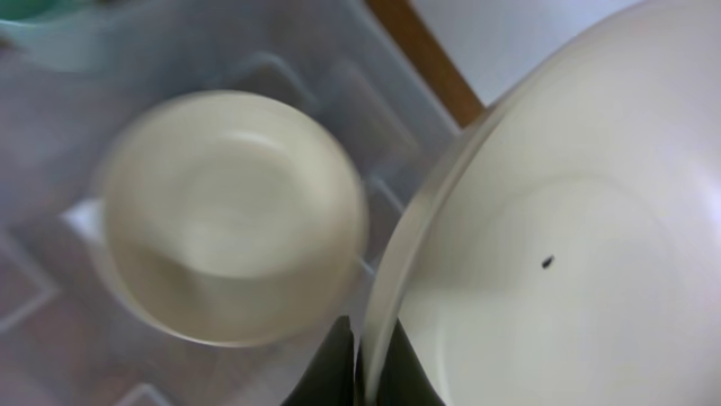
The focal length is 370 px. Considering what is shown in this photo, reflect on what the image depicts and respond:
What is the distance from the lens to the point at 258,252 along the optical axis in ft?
1.066

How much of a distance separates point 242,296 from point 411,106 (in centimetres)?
28.4

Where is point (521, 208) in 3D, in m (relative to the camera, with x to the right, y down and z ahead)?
(0.054, 0.002, 0.121)

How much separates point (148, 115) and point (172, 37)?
0.085 m

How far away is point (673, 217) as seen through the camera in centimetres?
14.1

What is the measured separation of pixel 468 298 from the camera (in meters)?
0.122

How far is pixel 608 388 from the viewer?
146 millimetres

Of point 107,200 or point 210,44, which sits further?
point 210,44

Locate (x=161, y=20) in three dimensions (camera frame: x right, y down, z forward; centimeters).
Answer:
(-19.2, -17.8, 35.5)

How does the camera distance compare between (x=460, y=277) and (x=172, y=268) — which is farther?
(x=172, y=268)

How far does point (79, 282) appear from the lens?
0.294 meters

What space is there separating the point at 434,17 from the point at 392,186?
229mm

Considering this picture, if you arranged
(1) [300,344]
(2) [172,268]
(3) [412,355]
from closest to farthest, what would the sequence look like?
(3) [412,355], (2) [172,268], (1) [300,344]

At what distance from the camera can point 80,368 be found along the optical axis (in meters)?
0.285

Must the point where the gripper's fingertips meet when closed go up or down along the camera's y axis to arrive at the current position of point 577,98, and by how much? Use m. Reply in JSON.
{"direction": "up", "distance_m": 0.066}

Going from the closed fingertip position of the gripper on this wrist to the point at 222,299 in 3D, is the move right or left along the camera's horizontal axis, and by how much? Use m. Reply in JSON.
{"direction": "left", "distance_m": 0.110}

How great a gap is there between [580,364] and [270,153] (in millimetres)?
280

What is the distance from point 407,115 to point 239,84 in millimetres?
191

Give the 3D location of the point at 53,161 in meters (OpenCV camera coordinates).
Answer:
(-0.255, -0.034, 0.304)

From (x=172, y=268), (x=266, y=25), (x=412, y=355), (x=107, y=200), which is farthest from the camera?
(x=266, y=25)

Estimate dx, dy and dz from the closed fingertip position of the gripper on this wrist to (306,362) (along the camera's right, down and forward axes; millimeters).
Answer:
(-47, 117, 249)

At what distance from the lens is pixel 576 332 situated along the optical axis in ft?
0.467

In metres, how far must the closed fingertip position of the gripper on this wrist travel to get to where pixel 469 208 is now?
0.050

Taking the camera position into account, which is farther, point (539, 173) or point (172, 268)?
point (172, 268)

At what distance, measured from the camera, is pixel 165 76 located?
34.7 cm

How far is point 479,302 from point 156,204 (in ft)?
0.885

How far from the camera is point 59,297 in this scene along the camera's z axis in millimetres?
288
